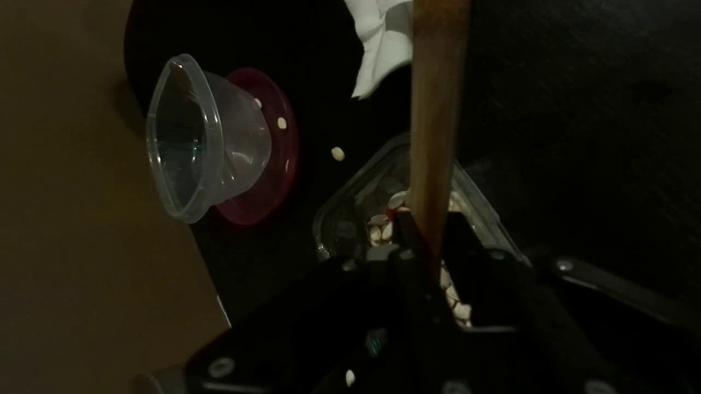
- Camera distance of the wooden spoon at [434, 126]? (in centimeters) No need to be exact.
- Roughly 13 centimeters from the viewpoint.
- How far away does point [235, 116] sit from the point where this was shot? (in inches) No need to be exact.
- I'd estimate 16 inches.
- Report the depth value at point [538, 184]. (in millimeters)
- Maybe 278 millimeters.
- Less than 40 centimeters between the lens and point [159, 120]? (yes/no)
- No.
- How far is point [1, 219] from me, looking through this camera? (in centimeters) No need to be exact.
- Its depth is about 47 centimeters.
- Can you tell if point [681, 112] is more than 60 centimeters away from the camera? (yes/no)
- No.
